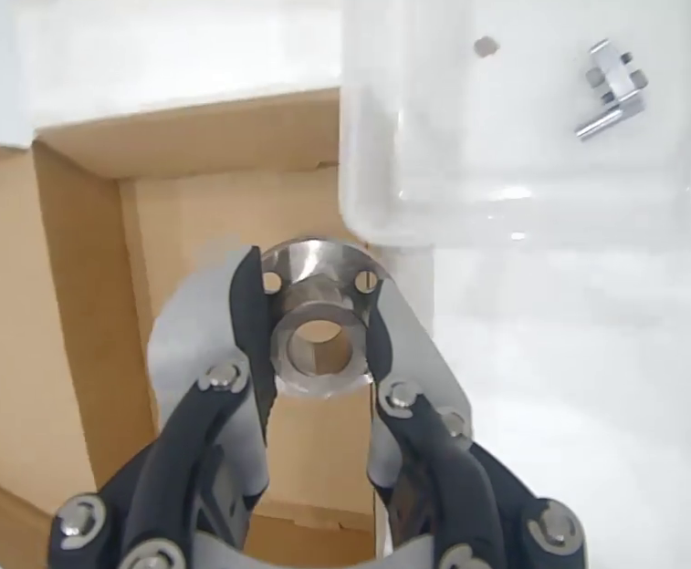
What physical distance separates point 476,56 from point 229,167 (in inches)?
6.64

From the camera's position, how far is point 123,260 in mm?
330

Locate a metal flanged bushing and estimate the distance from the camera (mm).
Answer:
(315, 347), 140 mm

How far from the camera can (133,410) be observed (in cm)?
34.4

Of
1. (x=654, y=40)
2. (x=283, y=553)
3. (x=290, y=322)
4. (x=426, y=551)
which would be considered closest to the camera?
(x=426, y=551)

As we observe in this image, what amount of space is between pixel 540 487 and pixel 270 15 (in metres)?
0.37

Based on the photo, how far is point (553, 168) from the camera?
274 millimetres

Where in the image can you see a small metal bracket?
(614, 87)

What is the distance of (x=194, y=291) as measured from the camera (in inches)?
4.40

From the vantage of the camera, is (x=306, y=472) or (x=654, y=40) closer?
(x=654, y=40)

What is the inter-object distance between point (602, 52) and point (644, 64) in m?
0.03

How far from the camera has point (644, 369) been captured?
293 millimetres

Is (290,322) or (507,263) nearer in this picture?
(290,322)

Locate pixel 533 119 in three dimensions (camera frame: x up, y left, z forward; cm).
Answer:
(9.7, -11.0, 27.0)

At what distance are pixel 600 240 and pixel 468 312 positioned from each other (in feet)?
0.29

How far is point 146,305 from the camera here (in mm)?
339

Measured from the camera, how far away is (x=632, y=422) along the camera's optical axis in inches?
11.87

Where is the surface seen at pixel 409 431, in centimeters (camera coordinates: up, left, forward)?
(-2.9, -1.2, 8.7)

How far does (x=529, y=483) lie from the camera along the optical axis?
322mm
